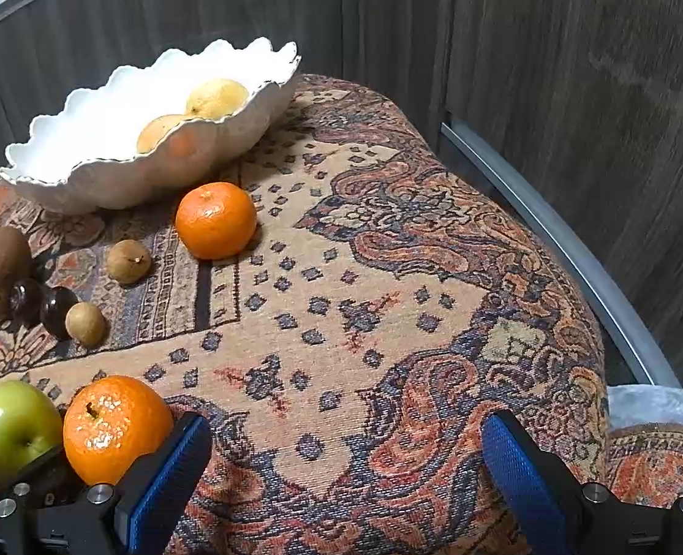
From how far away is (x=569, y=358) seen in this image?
15.4 cm

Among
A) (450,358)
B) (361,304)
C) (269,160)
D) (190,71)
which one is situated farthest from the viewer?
(190,71)

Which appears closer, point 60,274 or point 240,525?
point 240,525

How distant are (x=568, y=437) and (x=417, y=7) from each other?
1.815 feet

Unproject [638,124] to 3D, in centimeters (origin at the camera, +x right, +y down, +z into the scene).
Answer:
(20.6, -11.3, 18.8)

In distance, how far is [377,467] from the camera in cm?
12.6

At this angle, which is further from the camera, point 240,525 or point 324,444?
point 324,444

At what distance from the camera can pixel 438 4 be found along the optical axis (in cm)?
38.4

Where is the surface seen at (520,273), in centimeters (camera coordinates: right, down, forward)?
(9.8, -0.4, 19.1)

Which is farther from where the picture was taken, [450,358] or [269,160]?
[269,160]

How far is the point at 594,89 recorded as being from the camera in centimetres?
21.8

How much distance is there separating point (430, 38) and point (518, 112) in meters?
0.205

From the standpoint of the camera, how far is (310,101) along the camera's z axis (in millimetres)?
368

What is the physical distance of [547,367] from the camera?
0.149m

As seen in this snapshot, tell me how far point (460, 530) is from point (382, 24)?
72.6cm

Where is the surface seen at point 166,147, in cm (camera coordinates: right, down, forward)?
(-10.1, -7.7, 19.4)

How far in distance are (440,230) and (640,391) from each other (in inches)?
6.12

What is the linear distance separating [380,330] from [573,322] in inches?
4.10

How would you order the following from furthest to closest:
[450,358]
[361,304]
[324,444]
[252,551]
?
[361,304], [450,358], [324,444], [252,551]

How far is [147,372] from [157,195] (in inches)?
5.35

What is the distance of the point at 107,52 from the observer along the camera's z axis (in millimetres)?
572

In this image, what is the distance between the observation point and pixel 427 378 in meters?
0.151

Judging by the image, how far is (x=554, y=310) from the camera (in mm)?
175
